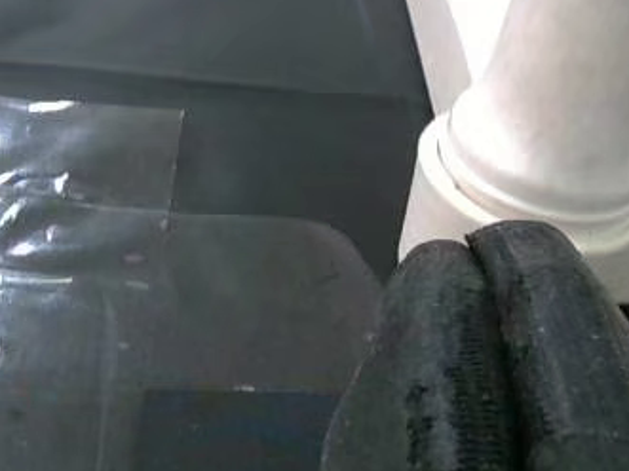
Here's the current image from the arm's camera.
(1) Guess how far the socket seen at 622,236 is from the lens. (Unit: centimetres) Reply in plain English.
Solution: Maybe 16.8 centimetres.
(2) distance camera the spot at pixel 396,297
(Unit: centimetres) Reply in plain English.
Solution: Estimated at 8.1 centimetres.
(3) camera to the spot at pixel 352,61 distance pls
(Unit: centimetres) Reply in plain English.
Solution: It's 29.6 centimetres away.
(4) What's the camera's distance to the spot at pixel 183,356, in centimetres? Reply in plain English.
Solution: It's about 17.9 centimetres away.
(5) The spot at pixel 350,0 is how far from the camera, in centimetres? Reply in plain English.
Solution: 33.7 centimetres from the camera.
